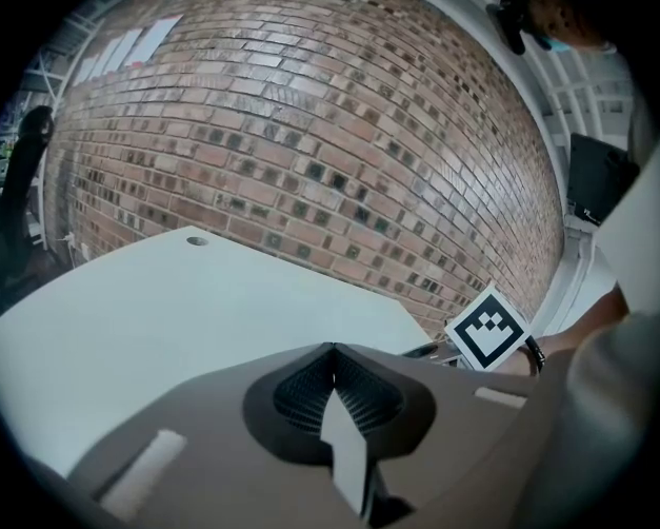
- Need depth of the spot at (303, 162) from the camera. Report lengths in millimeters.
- About 411 millimetres.
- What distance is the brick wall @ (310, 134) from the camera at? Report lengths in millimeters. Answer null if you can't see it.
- About 383 millimetres.
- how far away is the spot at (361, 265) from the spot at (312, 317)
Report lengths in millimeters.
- About 305 millimetres.
